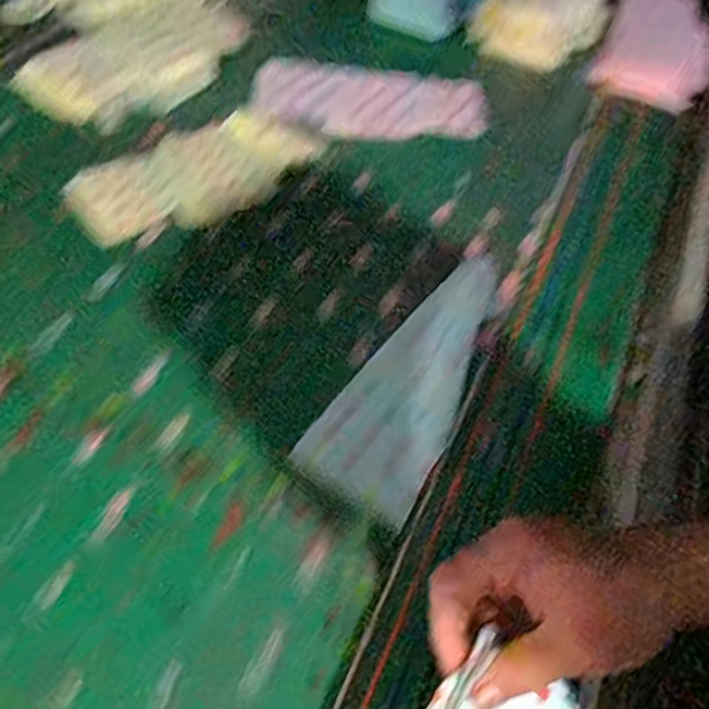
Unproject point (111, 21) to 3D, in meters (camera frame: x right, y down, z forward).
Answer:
(-0.315, -0.433, 0.892)

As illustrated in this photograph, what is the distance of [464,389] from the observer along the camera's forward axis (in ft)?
2.026

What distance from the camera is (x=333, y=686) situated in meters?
0.453

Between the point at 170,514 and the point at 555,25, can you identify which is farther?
the point at 555,25

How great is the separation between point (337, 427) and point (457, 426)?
103 millimetres

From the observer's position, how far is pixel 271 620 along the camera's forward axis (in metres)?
0.482

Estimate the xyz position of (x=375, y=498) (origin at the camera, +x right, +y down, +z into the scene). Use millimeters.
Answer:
(17, 116, 552)

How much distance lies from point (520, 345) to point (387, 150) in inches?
11.57

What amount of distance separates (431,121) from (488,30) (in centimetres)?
37.3

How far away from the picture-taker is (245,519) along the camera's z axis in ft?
1.722

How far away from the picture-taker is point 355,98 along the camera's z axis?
95.6 cm

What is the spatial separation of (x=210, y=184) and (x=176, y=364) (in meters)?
0.270

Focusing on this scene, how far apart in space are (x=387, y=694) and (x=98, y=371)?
0.356 metres

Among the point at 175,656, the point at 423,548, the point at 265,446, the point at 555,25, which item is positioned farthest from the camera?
the point at 555,25

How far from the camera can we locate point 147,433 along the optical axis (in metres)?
0.558

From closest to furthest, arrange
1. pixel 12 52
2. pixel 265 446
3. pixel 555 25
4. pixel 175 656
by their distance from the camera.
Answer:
pixel 175 656, pixel 265 446, pixel 12 52, pixel 555 25

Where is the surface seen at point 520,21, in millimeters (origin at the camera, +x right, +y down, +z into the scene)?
(273, -549, 1132)

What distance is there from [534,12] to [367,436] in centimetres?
86.6

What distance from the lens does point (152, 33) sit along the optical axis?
3.003 ft

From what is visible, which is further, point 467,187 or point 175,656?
point 467,187

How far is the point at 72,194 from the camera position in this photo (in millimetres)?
744

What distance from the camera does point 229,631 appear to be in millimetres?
479

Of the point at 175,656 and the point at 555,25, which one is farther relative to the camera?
the point at 555,25
